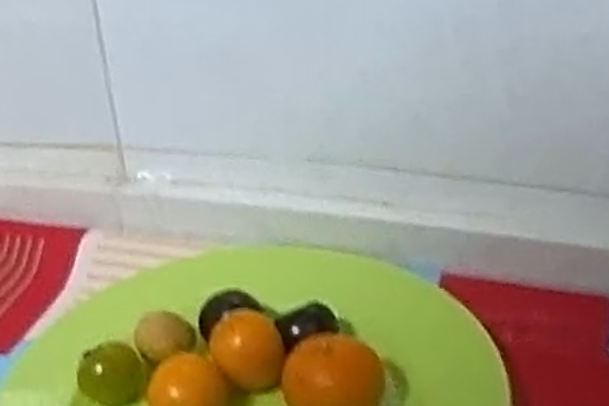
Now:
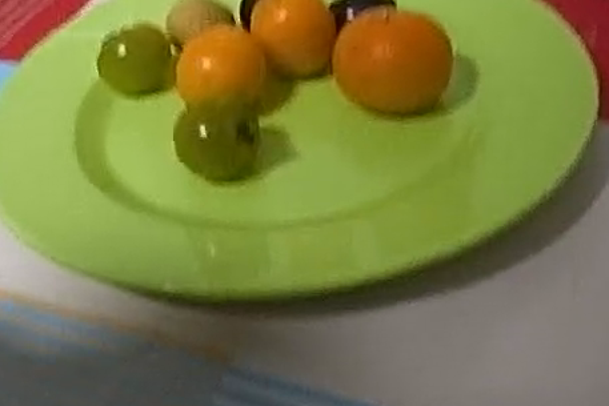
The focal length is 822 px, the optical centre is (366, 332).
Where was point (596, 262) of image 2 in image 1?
out of view
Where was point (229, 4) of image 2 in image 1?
[190, 319]
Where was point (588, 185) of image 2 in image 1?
out of view
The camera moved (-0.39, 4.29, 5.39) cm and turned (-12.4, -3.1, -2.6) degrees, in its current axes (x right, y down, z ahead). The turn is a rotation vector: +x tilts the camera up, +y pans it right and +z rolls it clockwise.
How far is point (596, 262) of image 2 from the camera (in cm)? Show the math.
In image 1: out of view, so can't triangulate
Depth ~ 24.1 cm
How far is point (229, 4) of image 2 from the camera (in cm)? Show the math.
In image 1: (190, 319)
Lens distortion: too large to triangulate
Depth ~ 33.1 cm
